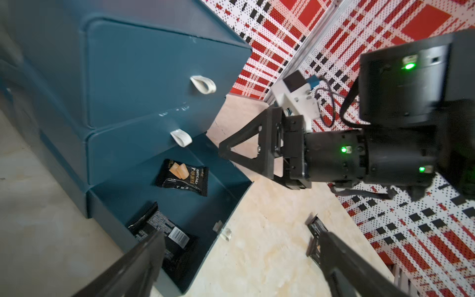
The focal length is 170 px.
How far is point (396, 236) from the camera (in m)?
0.530
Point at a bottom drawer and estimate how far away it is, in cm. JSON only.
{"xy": [119, 198], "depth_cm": 23.1}
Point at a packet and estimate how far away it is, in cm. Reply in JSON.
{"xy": [195, 183], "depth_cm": 28.9}
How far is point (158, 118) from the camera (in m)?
0.166
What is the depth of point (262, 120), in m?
0.174
